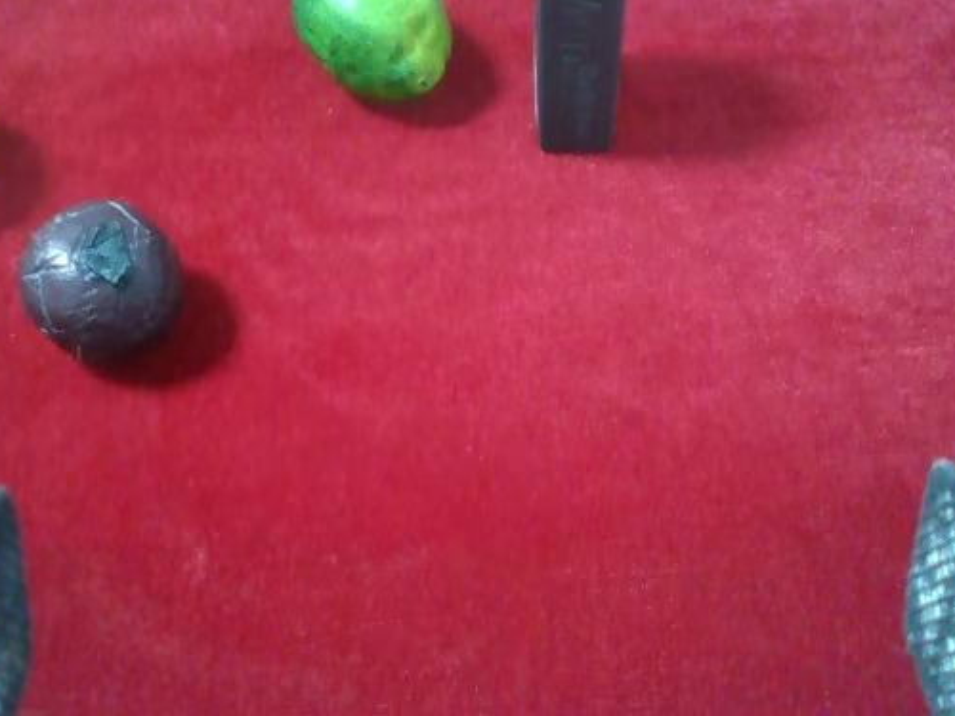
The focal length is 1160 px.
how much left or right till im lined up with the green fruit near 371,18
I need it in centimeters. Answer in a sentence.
The sideways correction needed to align the end effector with the green fruit near 371,18 is 1.9 centimeters to the left.
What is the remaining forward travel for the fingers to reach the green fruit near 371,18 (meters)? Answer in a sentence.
The fingertips would draw level with the green fruit near 371,18 after a forward move of 0.398 meters.
